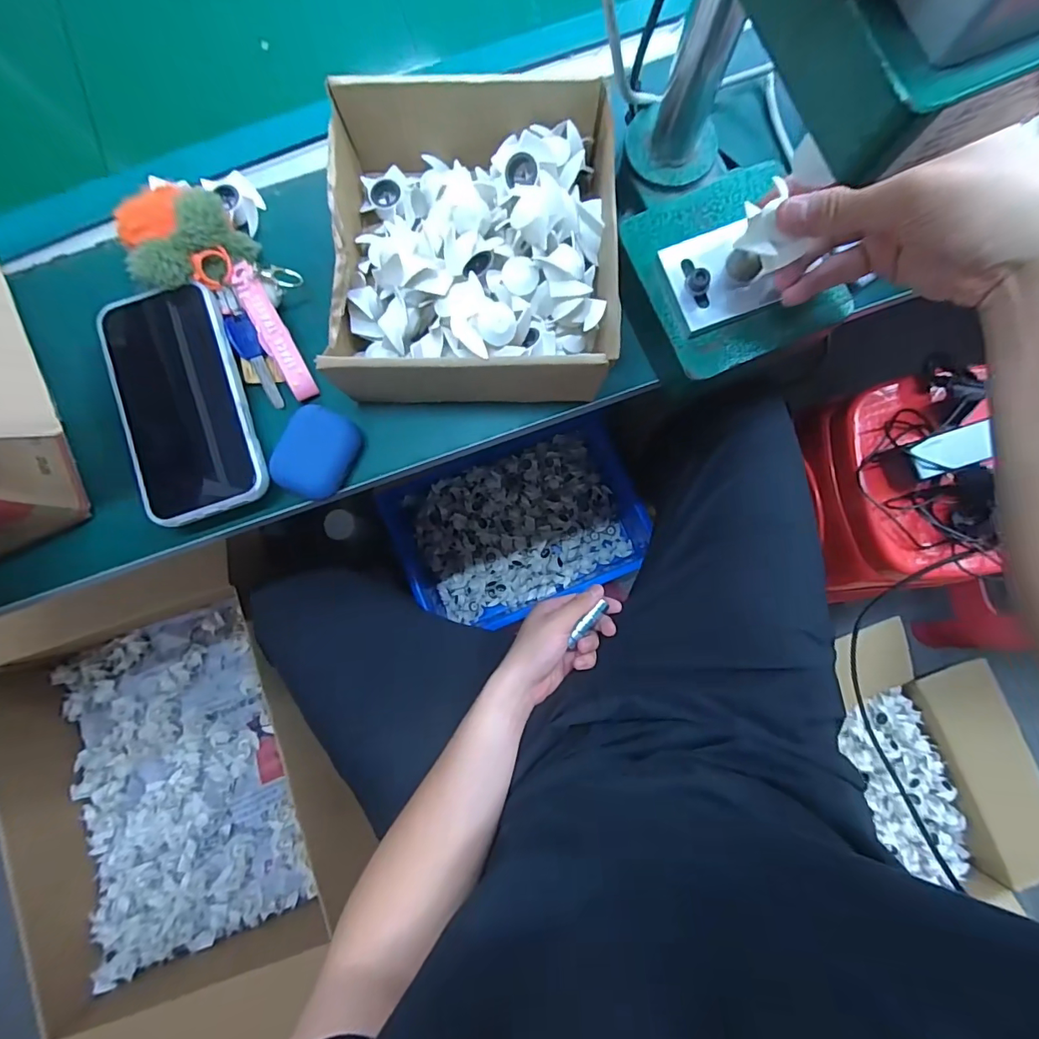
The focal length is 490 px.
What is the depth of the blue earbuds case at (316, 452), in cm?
35.1
